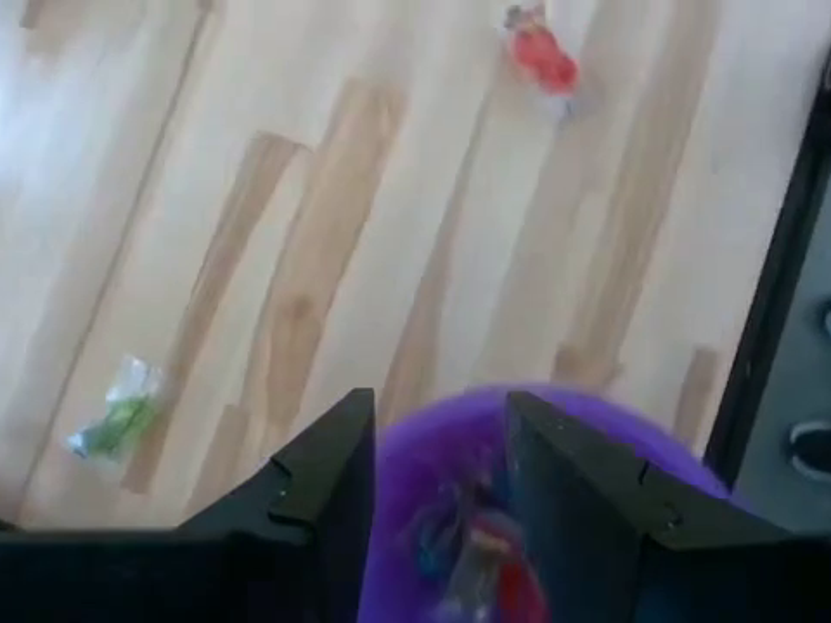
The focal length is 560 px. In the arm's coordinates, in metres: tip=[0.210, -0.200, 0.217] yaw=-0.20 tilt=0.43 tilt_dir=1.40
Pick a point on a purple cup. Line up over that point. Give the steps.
Purple cup: pixel (430, 435)
Spot straight below the gripper: (413, 378)
Error right in the picture ≈ 0.002 m
Error up in the picture ≈ -0.016 m
Picture right, in the arm's axes = (cos(yaw), sin(yaw)) = (cos(-0.20), sin(-0.20)) = (0.980, -0.199)
Picture up, in the arm's axes = (-sin(yaw), cos(yaw)) = (0.199, 0.980)
Move = error right × picture right + error up × picture up = 0.002 × (0.980, -0.199) + (-0.016) × (0.199, 0.980) = (-0.001, -0.016) m
Goal = tip + move = (0.210, -0.200) + (-0.001, -0.016) = (0.209, -0.216) m
Length of the move = √((-0.001)² + (-0.016)²) = 0.016 m
Lined up already (within 0.02 m)? 0.016 < 0.02, so yes
